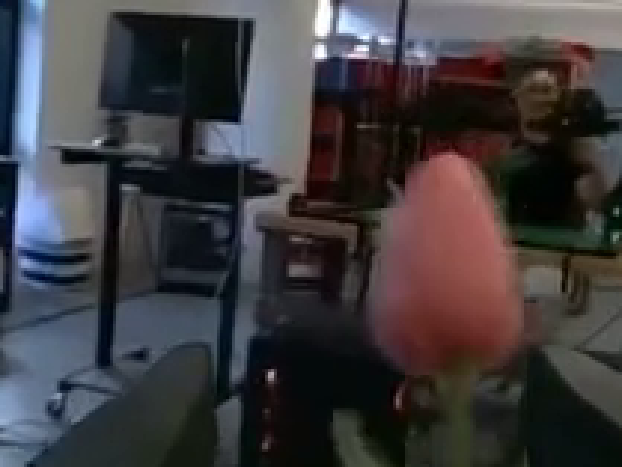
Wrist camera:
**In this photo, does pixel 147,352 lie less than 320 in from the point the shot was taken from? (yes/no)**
yes

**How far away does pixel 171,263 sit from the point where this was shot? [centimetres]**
541.7 cm

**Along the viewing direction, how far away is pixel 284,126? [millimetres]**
5678 mm

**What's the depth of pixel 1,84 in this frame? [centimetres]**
510.9 cm

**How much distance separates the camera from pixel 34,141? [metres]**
5.013 m

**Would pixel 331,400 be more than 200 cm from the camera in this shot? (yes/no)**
yes

